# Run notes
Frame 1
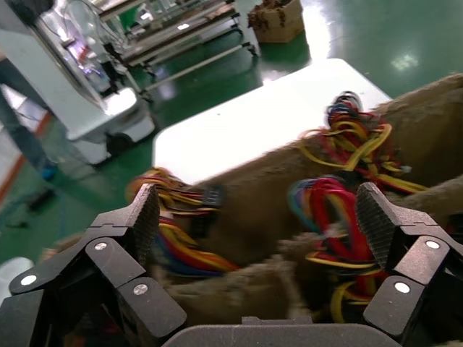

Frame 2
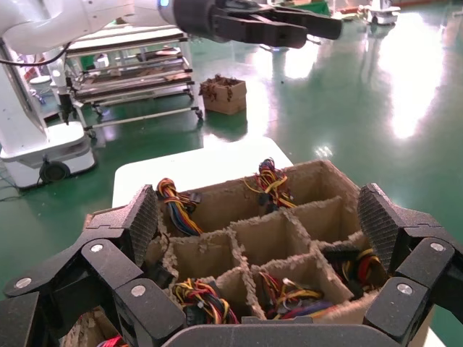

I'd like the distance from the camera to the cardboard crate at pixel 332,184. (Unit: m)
0.52m.
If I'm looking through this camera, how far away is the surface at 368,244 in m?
0.42m.
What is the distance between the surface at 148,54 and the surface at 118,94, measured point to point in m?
1.26m.
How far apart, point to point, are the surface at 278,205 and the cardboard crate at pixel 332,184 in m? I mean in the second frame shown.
0.10m.
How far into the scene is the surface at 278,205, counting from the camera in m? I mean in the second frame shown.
0.50m.
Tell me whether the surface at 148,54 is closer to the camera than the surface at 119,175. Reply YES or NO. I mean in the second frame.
NO.
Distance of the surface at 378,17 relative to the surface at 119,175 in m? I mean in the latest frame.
7.84m.
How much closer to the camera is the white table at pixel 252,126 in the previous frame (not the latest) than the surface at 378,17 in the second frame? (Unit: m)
6.23m.
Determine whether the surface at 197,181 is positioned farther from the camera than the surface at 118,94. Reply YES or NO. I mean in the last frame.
NO.
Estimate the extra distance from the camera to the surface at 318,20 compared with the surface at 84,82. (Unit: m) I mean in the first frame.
0.73m.
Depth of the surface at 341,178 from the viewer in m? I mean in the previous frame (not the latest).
0.24m.
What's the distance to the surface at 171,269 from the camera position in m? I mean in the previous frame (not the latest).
0.23m.
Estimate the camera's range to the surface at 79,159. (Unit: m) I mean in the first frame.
2.86m.
